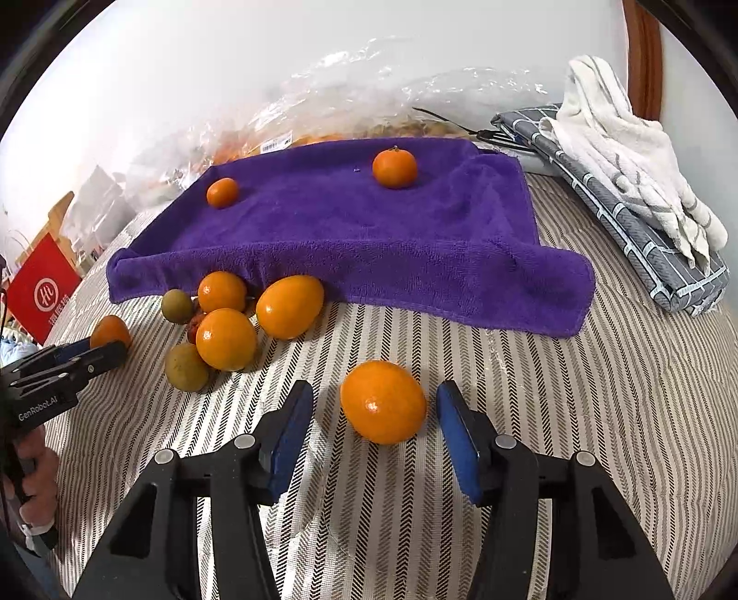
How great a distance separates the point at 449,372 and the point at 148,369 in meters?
0.194

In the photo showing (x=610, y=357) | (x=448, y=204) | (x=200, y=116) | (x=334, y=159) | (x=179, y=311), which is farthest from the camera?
(x=200, y=116)

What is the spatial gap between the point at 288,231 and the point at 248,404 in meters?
0.145

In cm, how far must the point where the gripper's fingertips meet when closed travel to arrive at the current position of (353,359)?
2.2

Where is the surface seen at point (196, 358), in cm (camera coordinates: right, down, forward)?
(-9.5, 2.4, 13.0)

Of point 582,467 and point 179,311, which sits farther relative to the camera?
point 179,311

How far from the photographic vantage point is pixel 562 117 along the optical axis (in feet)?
0.764

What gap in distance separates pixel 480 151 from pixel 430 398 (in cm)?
24.1

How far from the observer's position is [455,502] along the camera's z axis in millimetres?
91

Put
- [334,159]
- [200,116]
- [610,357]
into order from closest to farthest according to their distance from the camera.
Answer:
1. [610,357]
2. [334,159]
3. [200,116]

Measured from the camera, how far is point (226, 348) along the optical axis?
12.9cm

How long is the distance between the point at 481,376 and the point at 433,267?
0.058 metres

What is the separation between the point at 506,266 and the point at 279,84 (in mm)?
464

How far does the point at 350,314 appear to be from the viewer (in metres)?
0.162

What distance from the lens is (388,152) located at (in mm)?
232

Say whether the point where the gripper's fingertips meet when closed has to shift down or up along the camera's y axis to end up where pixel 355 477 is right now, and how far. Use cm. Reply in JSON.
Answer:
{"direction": "down", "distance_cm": 3.1}

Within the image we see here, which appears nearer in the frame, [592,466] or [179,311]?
[592,466]

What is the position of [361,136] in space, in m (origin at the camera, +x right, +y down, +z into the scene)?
(-0.017, -0.237, 0.327)

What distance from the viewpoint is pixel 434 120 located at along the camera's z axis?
314 millimetres

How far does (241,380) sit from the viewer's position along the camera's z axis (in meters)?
0.139

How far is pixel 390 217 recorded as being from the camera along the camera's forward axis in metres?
0.211

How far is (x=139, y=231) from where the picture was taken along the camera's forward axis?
1.033 ft

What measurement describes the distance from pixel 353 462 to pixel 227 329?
0.088m

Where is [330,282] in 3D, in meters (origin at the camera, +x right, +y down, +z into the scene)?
(-0.025, -0.018, 0.158)

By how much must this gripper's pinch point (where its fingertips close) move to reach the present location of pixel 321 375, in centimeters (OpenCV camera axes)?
(-2.7, -0.6, 0.8)

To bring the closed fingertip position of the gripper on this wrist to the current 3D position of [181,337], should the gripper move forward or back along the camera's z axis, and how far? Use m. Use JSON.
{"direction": "forward", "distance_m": 0.036}

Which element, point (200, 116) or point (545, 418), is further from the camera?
point (200, 116)
